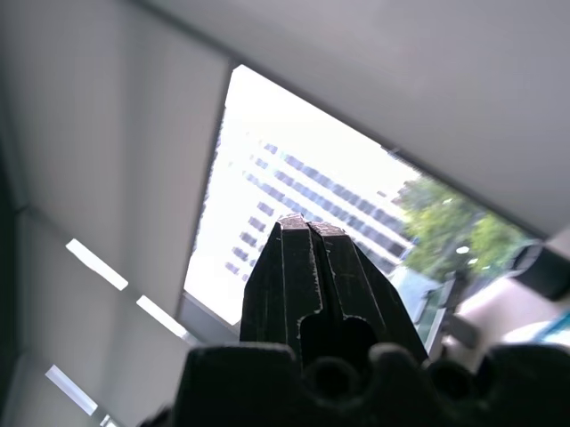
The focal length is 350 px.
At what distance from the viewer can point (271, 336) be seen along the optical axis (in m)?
0.060

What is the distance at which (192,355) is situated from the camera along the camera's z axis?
0.048 metres

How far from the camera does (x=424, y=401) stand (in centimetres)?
4.5

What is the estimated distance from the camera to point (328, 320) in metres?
0.063

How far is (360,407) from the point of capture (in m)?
0.045

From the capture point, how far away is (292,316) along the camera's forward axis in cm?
6.1

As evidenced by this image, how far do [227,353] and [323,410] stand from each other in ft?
0.047

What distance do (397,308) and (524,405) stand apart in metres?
0.024

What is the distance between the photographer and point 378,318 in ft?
0.202

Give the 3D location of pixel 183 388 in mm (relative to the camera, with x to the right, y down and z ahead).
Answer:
(-12, 22, 44)

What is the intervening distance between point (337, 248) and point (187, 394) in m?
0.043

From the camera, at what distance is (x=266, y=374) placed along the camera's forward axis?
4.6 cm

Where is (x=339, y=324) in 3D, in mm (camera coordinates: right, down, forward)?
(10, 20, 62)

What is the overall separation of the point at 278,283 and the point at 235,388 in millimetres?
26

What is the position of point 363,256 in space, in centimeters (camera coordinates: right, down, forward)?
(1.8, 0.9, 7.5)

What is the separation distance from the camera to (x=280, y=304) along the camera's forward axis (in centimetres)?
6.4
